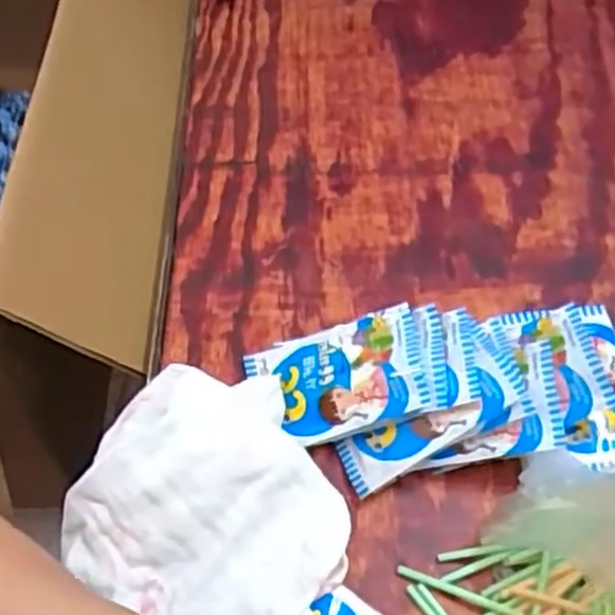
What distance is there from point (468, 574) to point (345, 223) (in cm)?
24.7

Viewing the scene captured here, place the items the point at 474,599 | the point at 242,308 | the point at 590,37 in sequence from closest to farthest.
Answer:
the point at 474,599, the point at 242,308, the point at 590,37

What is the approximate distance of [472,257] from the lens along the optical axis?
520 millimetres

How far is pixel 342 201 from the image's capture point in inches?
21.83

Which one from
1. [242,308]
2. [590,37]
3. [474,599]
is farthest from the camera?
[590,37]

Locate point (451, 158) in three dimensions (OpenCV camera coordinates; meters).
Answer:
(0.103, -0.106, 0.571)

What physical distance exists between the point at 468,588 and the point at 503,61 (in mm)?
420

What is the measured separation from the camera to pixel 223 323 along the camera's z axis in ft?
1.627

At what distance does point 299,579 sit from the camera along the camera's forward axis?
1.256 ft

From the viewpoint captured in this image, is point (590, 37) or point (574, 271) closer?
point (574, 271)

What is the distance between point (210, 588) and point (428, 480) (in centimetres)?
13.0

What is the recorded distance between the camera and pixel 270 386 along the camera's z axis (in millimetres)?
441

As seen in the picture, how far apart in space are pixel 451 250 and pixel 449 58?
19.9 cm

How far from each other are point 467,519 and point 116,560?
0.182 m

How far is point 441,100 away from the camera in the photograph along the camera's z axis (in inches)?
24.11

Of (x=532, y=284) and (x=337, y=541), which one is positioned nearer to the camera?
(x=337, y=541)

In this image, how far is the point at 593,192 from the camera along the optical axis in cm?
55.1

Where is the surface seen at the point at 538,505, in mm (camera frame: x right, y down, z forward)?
(111, 95, 380)

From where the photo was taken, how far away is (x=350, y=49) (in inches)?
25.55

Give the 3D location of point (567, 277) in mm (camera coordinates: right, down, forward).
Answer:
(167, -19, 509)

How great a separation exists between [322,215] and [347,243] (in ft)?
0.101

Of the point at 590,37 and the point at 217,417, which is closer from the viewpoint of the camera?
the point at 217,417

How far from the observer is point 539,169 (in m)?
0.566
